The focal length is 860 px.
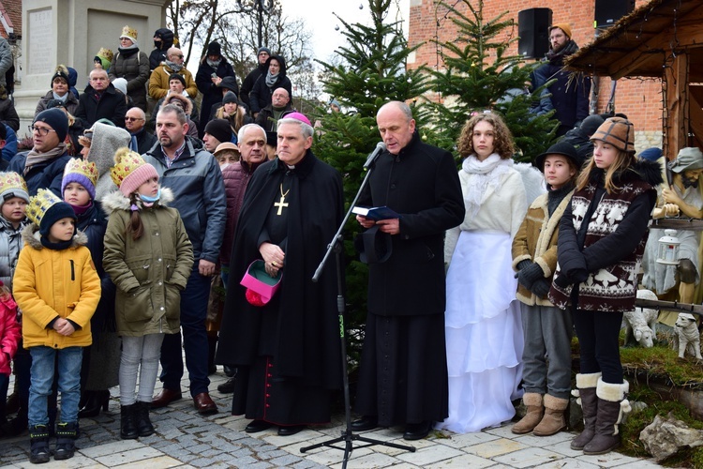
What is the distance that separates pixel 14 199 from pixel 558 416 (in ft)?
13.6

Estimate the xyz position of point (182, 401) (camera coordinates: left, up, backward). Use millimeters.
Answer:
(1404, -1388, -7121)

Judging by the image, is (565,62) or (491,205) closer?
(491,205)

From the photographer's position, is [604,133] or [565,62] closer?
[604,133]

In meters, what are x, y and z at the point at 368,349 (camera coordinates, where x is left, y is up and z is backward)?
(-0.13, -0.84, -6.27)

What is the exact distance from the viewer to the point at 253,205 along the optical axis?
6.47 m

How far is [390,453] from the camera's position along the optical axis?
5.64 m

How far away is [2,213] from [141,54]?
23.0 ft

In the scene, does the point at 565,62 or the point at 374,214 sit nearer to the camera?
the point at 374,214

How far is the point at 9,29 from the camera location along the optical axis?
25.5 metres

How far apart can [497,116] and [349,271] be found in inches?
65.2

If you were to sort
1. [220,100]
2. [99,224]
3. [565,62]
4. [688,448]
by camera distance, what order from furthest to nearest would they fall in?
[220,100] > [565,62] > [99,224] > [688,448]

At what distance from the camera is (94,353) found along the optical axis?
6531 millimetres

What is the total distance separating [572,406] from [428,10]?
63.0 feet

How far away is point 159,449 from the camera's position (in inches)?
229

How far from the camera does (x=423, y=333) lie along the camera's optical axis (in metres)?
6.04

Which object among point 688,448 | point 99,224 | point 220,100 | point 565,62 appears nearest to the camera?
point 688,448

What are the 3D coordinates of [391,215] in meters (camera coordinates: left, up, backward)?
(-0.27, 0.13, -5.81)

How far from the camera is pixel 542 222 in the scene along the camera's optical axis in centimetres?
614

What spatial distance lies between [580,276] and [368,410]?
183cm

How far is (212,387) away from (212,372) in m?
0.51

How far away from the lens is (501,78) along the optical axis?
7348 millimetres

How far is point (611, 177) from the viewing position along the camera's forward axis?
18.1ft
